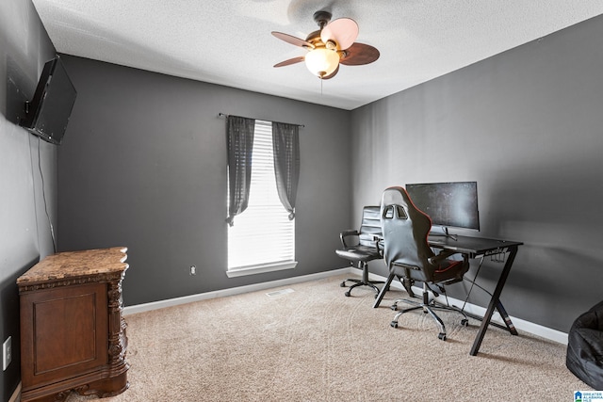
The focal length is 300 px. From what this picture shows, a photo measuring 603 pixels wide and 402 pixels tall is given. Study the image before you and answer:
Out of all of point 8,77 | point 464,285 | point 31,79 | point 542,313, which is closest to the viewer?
point 8,77

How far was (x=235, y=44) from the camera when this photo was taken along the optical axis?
2.84 m

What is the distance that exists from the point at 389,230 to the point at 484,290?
4.18 feet

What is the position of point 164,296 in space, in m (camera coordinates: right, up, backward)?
(-1.61, -1.12, -3.47)

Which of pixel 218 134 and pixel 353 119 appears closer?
pixel 218 134

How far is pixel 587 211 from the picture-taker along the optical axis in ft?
8.07

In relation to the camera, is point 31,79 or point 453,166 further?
point 453,166

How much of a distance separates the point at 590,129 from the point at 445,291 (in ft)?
6.58

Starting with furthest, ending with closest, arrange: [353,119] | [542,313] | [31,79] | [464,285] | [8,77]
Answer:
[353,119]
[464,285]
[542,313]
[31,79]
[8,77]

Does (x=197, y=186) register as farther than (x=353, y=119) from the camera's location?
No

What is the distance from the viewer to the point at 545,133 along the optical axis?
2.71 meters

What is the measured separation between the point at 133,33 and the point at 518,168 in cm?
382

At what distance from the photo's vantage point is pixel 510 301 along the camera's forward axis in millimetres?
2955

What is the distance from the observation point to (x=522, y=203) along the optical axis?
2854mm

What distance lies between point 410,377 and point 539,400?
0.75 metres

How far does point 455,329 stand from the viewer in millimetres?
2807

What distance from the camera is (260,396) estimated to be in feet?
6.21

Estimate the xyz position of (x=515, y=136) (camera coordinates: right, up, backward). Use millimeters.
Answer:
(2114, 632, -2918)

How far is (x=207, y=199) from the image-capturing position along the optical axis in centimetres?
376

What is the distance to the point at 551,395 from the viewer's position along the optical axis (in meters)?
1.88

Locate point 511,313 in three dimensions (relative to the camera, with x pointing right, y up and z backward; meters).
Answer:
(2.08, -1.11, -2.94)

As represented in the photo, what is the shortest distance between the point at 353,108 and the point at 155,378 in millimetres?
4422

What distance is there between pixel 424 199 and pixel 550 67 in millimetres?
1608
